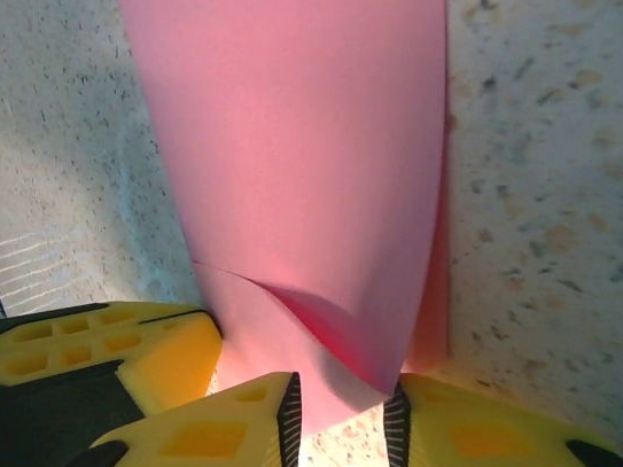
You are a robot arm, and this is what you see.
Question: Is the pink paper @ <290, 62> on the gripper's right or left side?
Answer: Confirmed: left.

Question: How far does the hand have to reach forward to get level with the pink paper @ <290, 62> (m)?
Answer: It's 0.028 metres.

